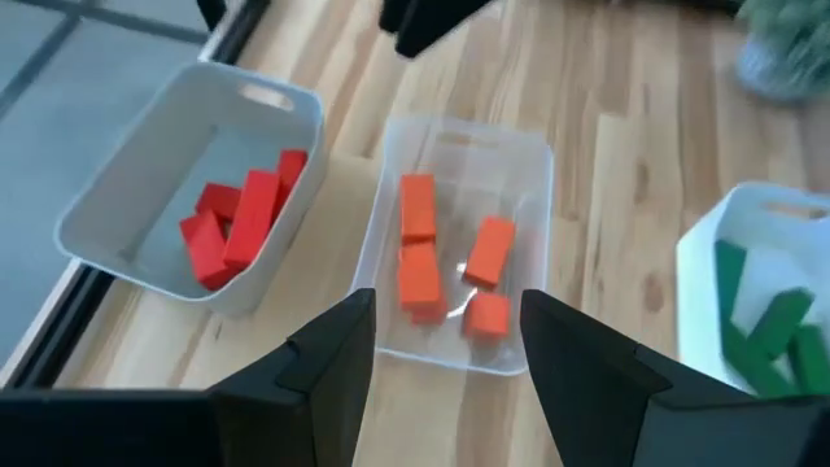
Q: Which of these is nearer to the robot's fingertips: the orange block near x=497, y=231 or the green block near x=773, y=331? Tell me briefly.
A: Should be the orange block.
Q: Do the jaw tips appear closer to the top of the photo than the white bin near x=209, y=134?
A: No.
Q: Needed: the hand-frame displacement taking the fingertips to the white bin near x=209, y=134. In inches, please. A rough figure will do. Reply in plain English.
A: 9 inches left, 0 inches up and 13 inches forward in the gripper frame.
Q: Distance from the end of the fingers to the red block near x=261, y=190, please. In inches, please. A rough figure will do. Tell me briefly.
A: Around 12 inches to the red block near x=261, y=190.
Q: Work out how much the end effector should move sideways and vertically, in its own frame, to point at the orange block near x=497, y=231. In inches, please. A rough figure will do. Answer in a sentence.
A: The sideways and vertical offset from the gripper's axis to the orange block near x=497, y=231 is 2 inches right and 3 inches down.
